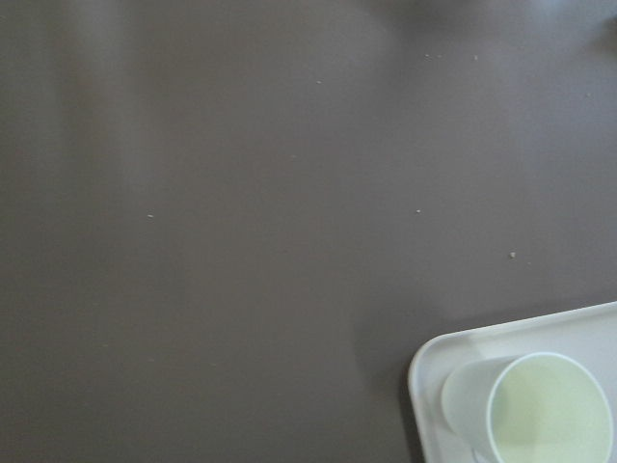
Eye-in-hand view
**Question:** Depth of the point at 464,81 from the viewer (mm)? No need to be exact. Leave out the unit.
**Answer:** 390

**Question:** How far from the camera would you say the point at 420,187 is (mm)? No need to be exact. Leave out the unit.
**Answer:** 363

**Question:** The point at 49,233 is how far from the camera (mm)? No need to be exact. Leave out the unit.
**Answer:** 315

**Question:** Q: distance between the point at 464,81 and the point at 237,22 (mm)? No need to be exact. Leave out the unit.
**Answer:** 199

